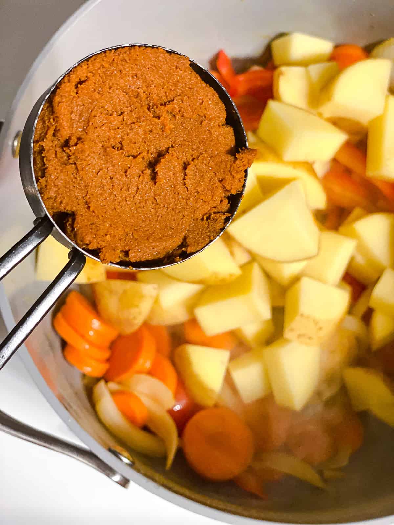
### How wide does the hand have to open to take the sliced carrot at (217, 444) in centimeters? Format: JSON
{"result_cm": 2.7}

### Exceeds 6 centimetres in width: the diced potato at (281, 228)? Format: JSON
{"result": false}

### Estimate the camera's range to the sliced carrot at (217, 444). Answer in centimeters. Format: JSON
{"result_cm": 24.2}

